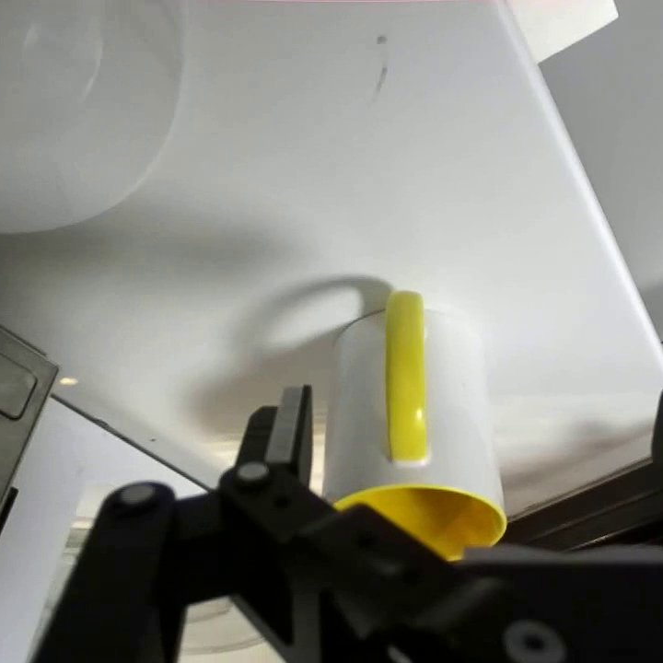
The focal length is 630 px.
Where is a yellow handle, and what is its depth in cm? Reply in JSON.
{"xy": [404, 305], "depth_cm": 26.3}
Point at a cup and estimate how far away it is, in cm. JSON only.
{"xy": [408, 431], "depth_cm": 24.0}
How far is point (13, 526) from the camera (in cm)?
30.9
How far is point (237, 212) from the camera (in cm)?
26.7
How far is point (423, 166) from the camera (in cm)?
24.7
